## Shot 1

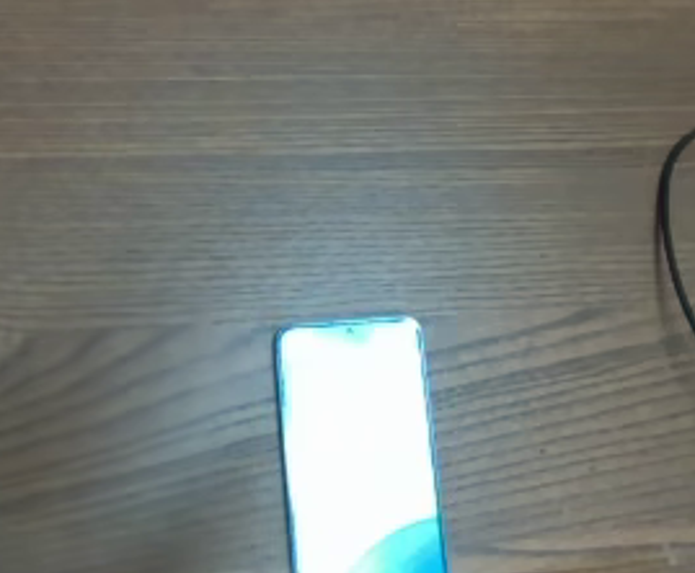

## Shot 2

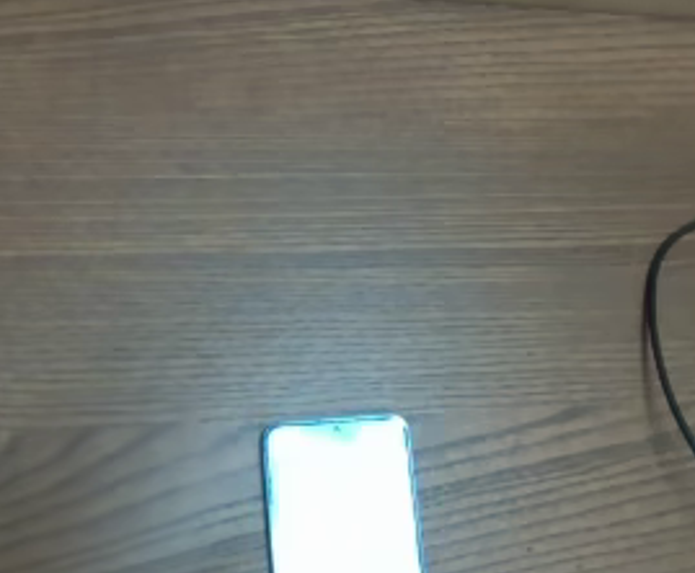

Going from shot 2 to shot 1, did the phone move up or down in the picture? up
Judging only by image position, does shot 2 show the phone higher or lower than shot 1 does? lower
